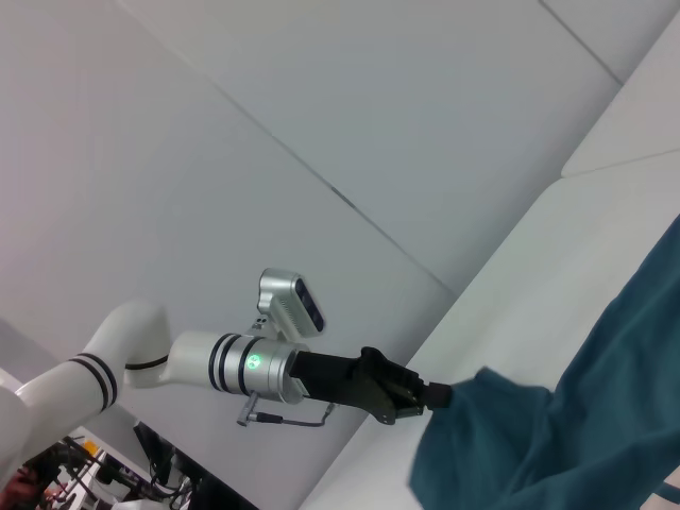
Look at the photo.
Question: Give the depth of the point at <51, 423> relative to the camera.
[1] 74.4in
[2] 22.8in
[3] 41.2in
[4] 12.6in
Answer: 2

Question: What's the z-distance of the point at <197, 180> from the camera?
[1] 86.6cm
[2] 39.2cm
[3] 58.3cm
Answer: 1

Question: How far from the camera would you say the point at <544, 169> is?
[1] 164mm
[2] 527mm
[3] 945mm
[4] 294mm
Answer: 3

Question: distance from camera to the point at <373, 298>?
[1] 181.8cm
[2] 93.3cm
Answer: 2

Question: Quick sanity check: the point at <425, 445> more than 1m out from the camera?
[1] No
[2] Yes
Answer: 1

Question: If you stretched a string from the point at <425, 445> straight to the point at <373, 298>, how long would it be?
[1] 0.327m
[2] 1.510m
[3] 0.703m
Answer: 1

